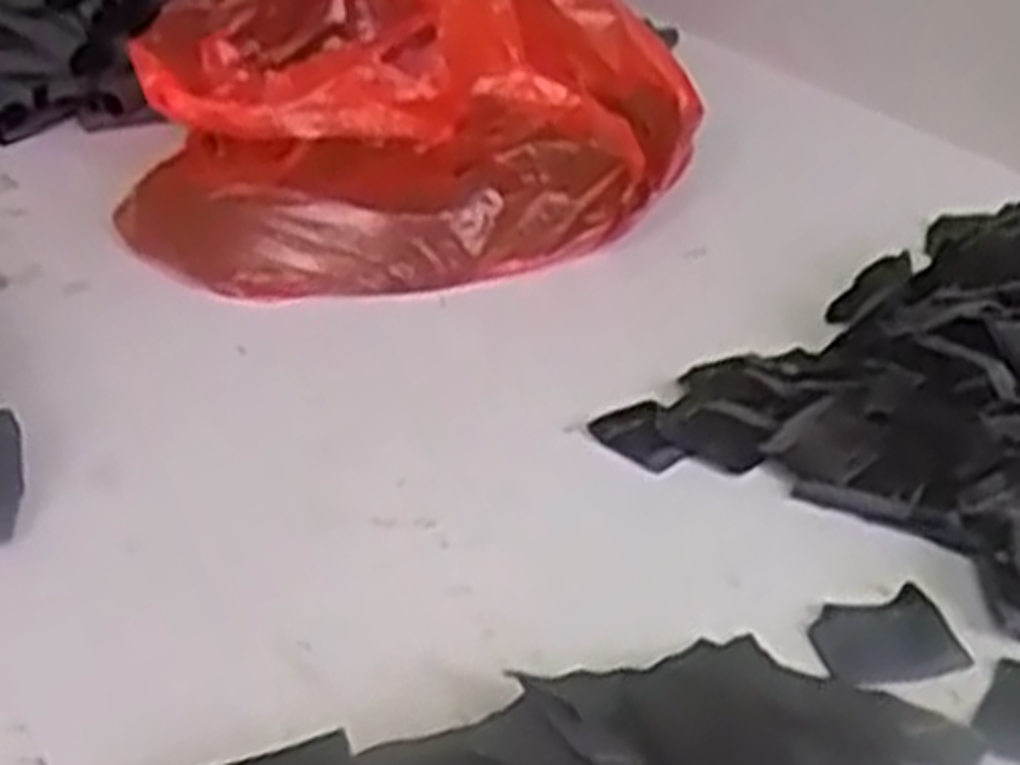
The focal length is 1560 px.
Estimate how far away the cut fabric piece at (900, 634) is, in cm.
61.2
